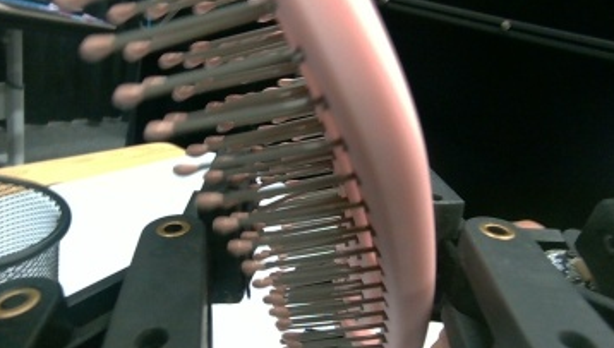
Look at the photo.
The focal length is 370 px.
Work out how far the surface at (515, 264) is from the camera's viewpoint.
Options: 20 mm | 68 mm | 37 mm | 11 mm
68 mm
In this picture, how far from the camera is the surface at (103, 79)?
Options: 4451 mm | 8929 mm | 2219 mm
2219 mm
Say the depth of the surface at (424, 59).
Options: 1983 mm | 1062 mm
1062 mm
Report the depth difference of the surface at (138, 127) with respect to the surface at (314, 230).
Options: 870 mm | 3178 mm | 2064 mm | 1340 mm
1340 mm
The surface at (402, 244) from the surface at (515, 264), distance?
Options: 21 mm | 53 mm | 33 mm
21 mm
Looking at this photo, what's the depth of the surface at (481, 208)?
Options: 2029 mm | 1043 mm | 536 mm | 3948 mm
1043 mm
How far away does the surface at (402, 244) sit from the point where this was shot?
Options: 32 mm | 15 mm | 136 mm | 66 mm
66 mm
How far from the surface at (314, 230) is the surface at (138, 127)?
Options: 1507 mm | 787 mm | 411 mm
1507 mm
